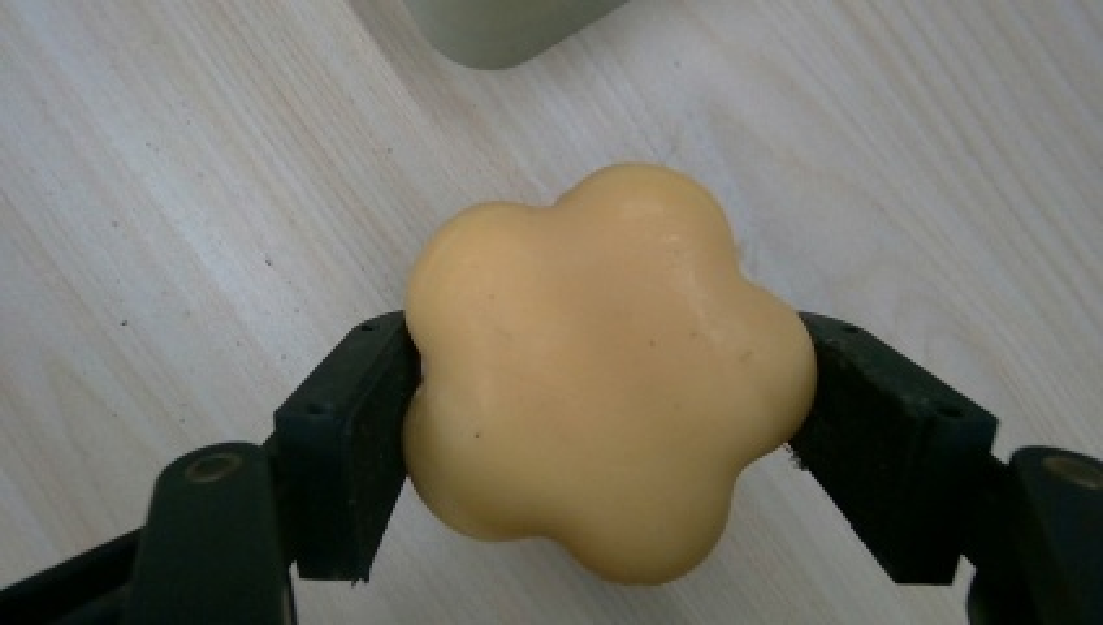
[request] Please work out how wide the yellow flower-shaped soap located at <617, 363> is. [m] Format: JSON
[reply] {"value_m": 0.055}
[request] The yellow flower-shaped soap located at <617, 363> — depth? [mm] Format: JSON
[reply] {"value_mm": 75}
